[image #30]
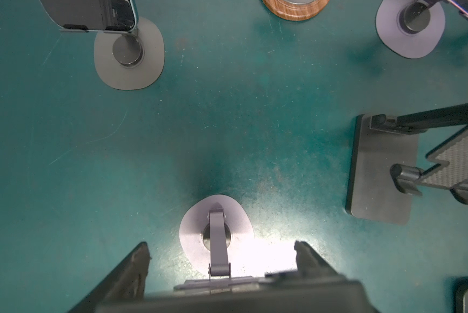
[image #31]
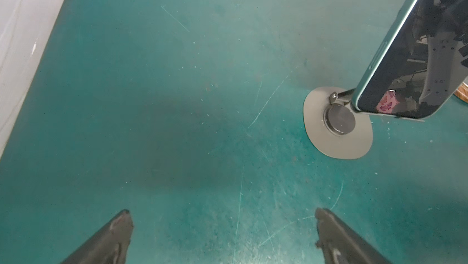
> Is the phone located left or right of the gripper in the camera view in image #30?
Left
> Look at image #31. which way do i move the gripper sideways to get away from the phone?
Left
